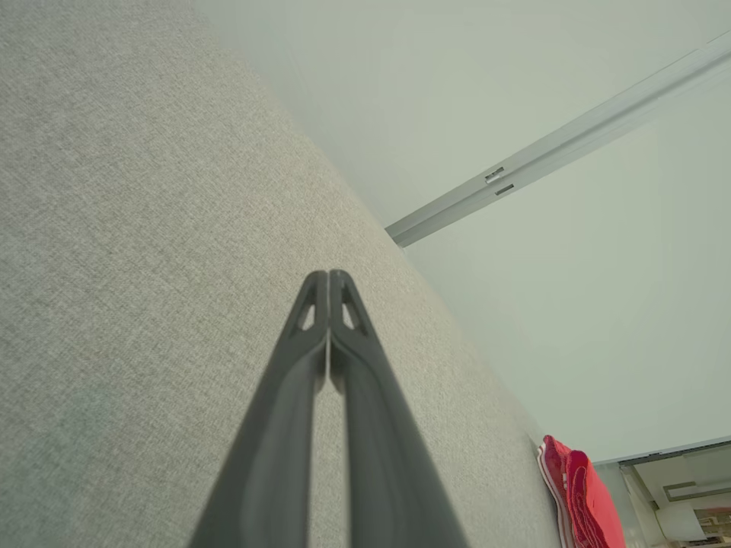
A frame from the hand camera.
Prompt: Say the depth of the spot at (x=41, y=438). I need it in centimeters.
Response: roughly 11 centimeters

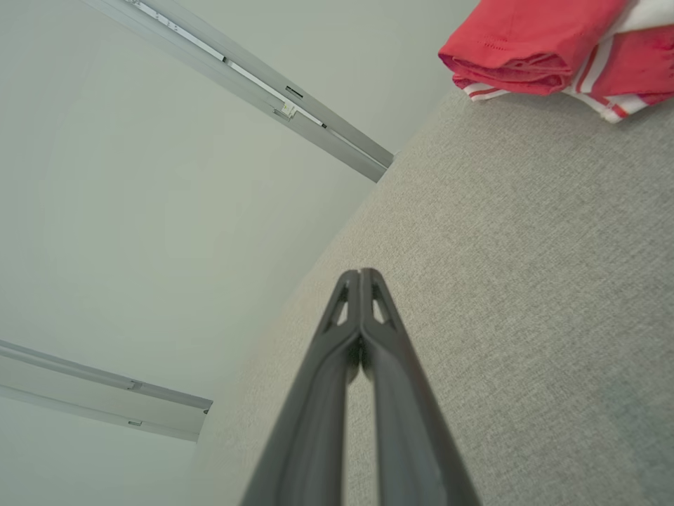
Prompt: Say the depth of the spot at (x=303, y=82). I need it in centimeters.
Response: roughly 59 centimeters

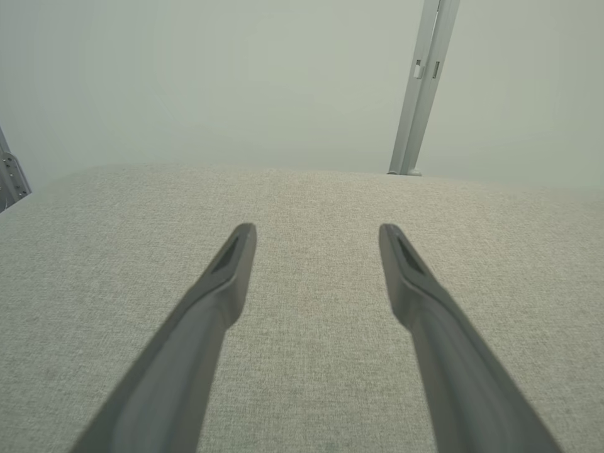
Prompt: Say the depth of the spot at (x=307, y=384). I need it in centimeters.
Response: roughly 19 centimeters

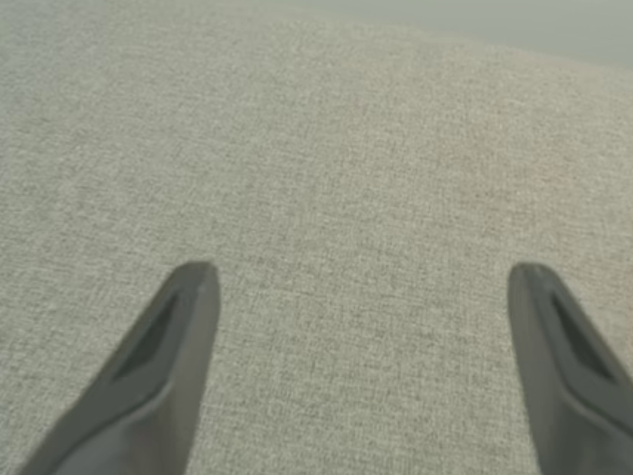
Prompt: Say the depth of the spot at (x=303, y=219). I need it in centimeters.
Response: roughly 26 centimeters

